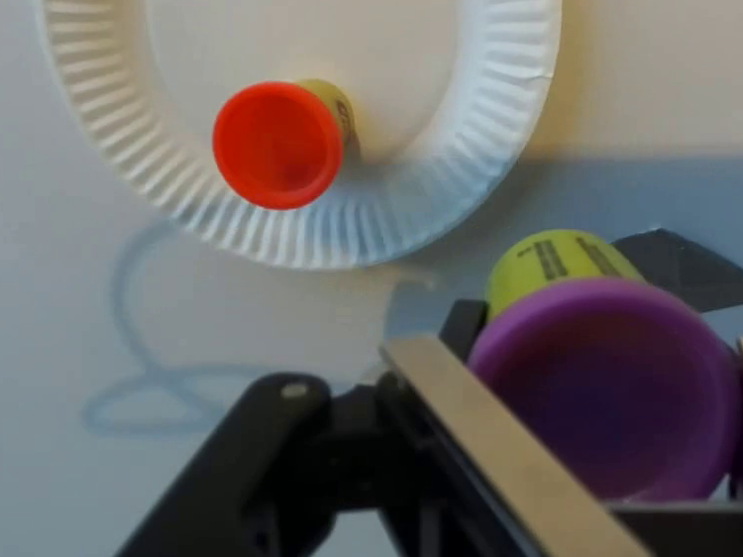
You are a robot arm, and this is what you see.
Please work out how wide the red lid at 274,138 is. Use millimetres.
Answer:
51
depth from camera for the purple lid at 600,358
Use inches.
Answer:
5.0
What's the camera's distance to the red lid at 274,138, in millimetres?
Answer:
285
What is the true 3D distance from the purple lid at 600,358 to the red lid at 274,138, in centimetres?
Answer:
19.2
